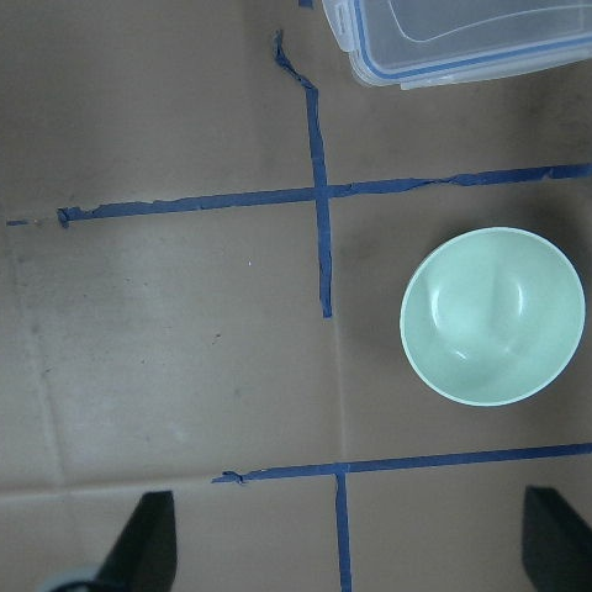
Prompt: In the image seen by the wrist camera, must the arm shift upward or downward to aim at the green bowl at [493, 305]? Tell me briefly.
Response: Looks like up.

